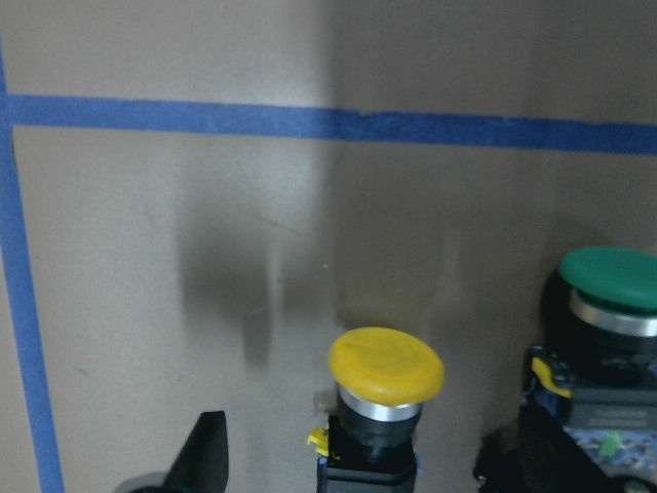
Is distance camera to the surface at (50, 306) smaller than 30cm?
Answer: yes
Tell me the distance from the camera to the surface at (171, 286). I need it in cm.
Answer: 17.3
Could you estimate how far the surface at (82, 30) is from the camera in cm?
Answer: 14.9
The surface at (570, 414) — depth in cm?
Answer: 15.5
